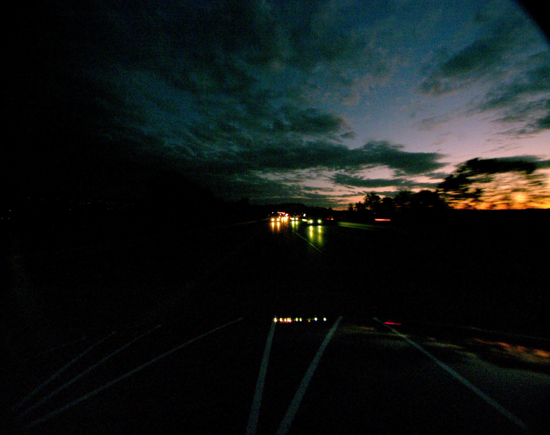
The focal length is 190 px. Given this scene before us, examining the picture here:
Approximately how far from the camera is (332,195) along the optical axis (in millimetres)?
40500

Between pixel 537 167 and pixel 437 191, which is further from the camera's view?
pixel 437 191

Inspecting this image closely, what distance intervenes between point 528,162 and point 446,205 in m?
11.5

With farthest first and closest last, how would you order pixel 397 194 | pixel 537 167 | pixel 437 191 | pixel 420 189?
1. pixel 397 194
2. pixel 420 189
3. pixel 437 191
4. pixel 537 167

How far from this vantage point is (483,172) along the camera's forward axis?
28823mm

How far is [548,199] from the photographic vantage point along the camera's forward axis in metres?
25.1

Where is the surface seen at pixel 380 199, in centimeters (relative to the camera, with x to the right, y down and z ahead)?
(3432, -646, 6324)

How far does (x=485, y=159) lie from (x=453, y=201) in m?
8.20

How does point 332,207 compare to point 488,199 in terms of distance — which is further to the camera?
point 332,207

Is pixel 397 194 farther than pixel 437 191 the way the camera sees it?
Yes

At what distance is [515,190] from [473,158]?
24.9 ft

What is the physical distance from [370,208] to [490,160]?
41.1m

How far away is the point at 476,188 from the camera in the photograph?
3494 cm

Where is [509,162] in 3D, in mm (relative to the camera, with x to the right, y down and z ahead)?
(32528, -7937, 26921)

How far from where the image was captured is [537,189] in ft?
86.7

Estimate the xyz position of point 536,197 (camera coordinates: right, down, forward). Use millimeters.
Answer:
(31710, -2668, 23507)

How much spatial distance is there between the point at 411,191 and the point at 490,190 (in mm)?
19243

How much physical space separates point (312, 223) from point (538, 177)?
30.1 meters

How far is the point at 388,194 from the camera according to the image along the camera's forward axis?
56809mm

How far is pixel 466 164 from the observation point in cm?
3126

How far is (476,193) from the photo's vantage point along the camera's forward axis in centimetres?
3138

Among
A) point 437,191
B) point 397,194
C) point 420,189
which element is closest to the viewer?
point 437,191

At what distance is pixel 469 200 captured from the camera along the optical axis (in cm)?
3665
